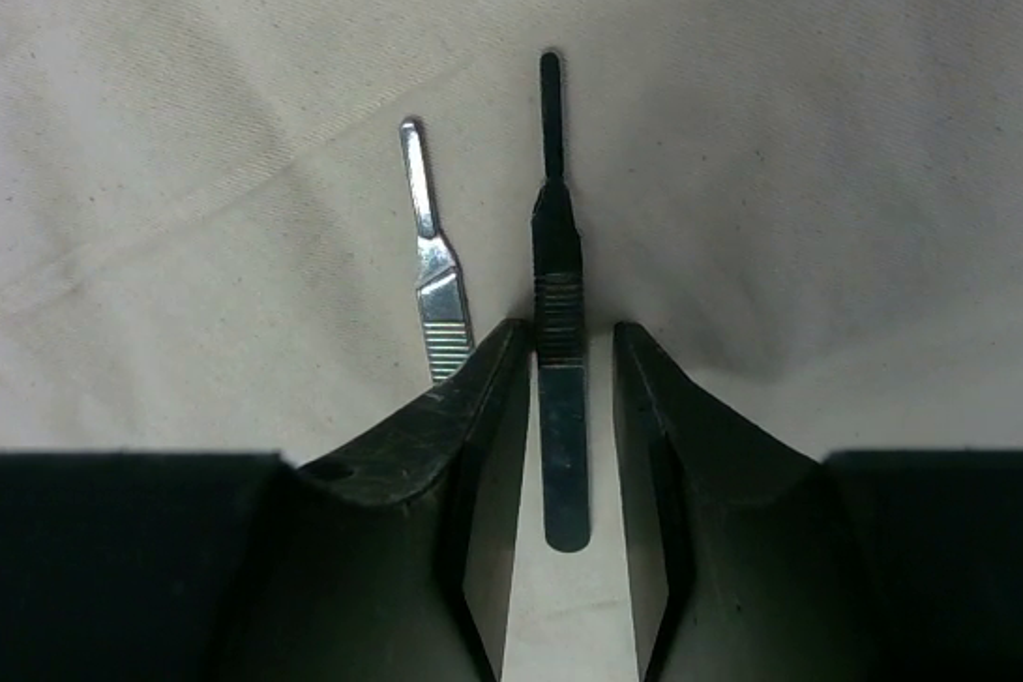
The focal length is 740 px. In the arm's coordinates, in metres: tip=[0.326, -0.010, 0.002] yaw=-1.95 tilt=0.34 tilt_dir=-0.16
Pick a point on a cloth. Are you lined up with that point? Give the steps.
Cloth: at (860, 25)
Spot straight below the gripper: (556, 326)
Offset right in the image ≈ 0.047 m
Offset up in the image ≈ 0.063 m
Image right, in the arm's axes = (cos(yaw), sin(yaw)) = (cos(-1.95), sin(-1.95)) = (-0.370, -0.929)
Image up, in the arm's axes = (-sin(yaw), cos(yaw)) = (0.929, -0.370)
Move = offset right × image right + offset up × image up = 0.047 × (-0.370, -0.929) + 0.063 × (0.929, -0.370) = (0.041, -0.067) m
Goal = tip + move = (0.326, -0.010) + (0.041, -0.067) = (0.367, -0.077) m
Distance to move = √(0.041² + (-0.067)²) = 0.079 m
Lined up (within 0.02 m)? 0.079 ≥ 0.02, so no
